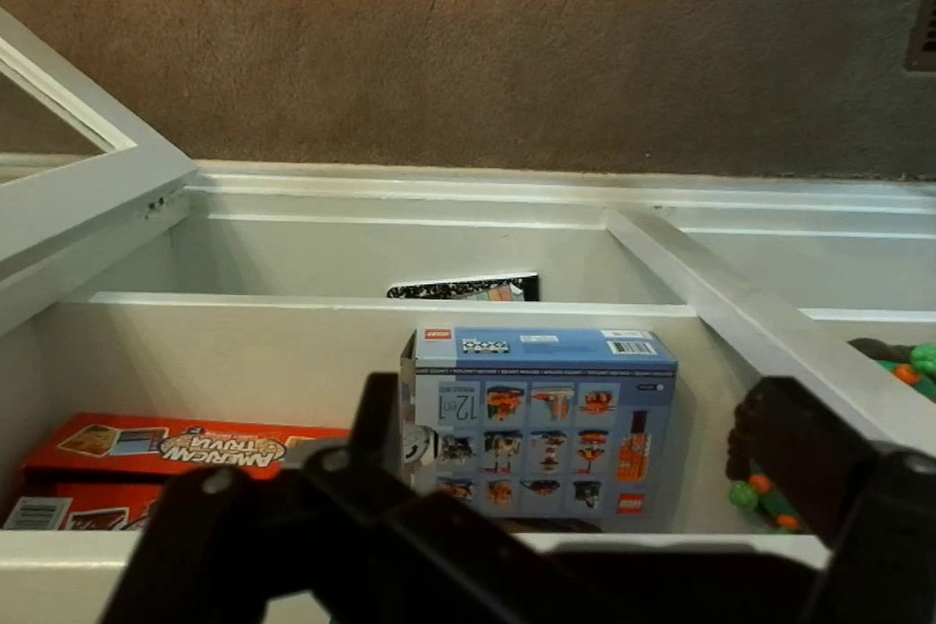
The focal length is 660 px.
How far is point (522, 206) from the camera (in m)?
0.783
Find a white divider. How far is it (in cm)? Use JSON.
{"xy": [770, 325], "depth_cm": 42.4}
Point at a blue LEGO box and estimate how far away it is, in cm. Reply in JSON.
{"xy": [563, 432], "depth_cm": 48.5}
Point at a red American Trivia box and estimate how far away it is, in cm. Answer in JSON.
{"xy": [201, 445], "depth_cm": 50.6}
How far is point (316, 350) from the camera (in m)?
0.523
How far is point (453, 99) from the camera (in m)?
0.828
